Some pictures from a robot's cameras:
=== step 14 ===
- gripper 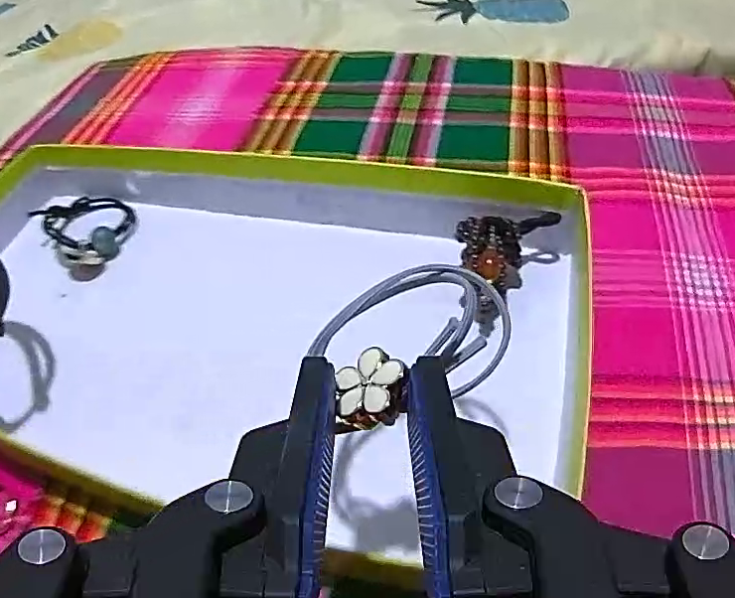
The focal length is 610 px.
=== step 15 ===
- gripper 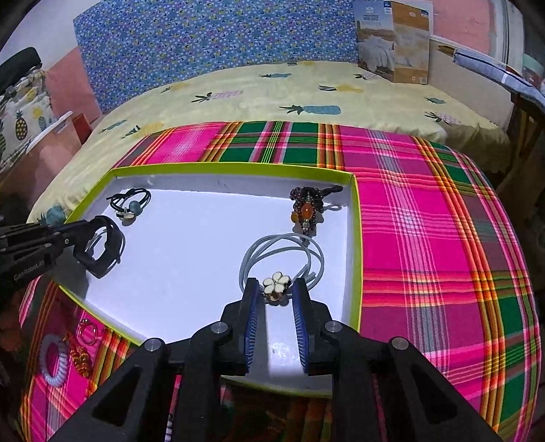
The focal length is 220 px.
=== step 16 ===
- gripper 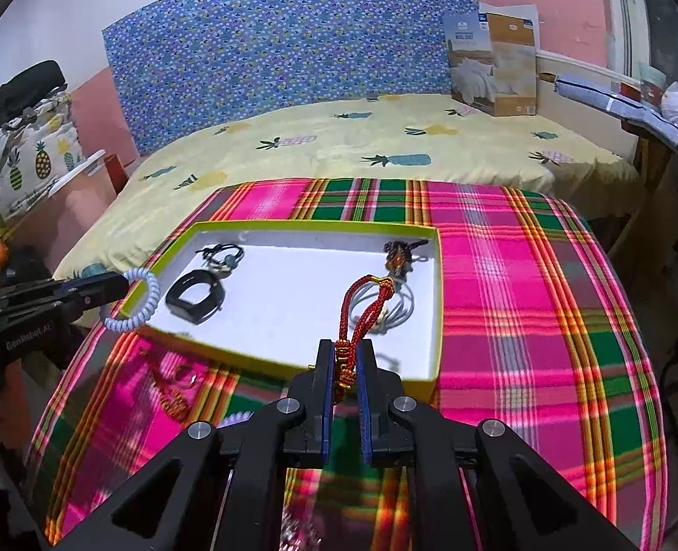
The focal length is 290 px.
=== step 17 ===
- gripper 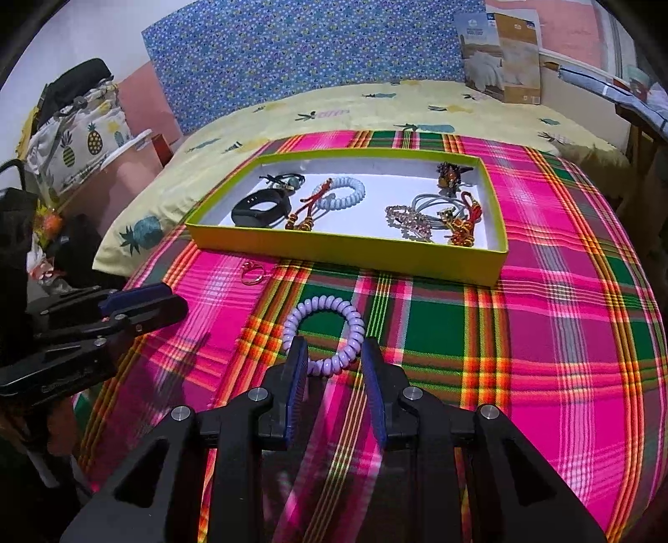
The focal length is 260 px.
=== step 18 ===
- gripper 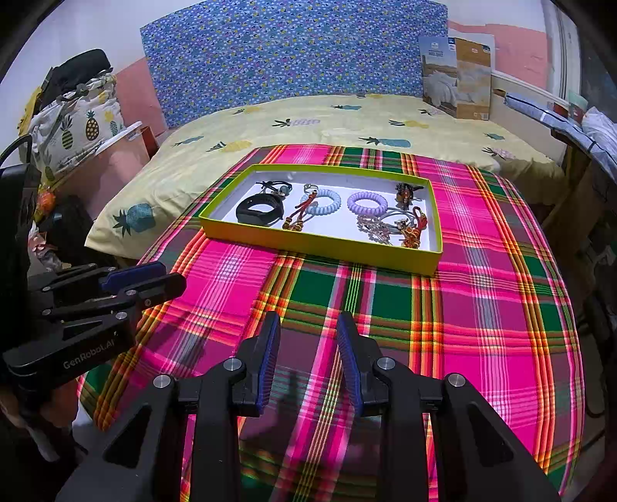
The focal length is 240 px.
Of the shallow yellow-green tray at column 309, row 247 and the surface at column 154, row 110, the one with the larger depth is the surface at column 154, row 110.
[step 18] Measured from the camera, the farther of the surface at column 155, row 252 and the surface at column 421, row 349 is the surface at column 155, row 252.
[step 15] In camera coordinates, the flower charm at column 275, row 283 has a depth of 12.5 cm.
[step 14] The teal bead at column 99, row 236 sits 26.2 cm from the camera.
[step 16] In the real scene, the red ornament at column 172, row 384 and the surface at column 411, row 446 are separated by 20.9 cm, point to point.
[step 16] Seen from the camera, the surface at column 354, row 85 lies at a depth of 121.4 cm.
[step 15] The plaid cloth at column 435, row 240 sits 14.9 cm from the camera.
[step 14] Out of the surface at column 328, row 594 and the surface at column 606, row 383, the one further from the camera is the surface at column 606, row 383.
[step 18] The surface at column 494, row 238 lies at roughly 24.5 cm from the camera.
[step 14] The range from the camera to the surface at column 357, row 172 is 24.9 cm.
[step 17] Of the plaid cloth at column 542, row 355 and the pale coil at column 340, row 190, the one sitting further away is the pale coil.
